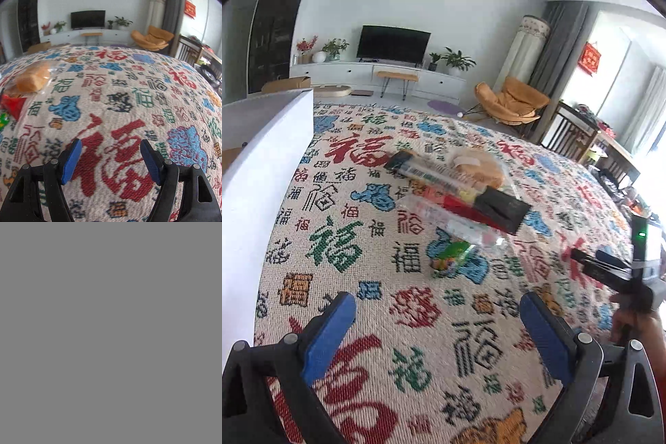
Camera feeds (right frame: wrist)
- camera-to-tabletop at (x=379, y=342) distance (cm): 15.2
- range to the black-and-red pack at (x=497, y=209) (cm): 23.5
- the point at (x=396, y=67) depth estimate (cm): 201.9
- depth separation the small green packet at (x=451, y=256) to the long striped packet at (x=430, y=173) (cm): 6.8
- line length the long striped packet at (x=430, y=173) to the small green packet at (x=451, y=256) (cm): 12.4
- the point at (x=344, y=382) distance to camera (cm): 11.8
- depth of the point at (x=431, y=377) (cm): 14.3
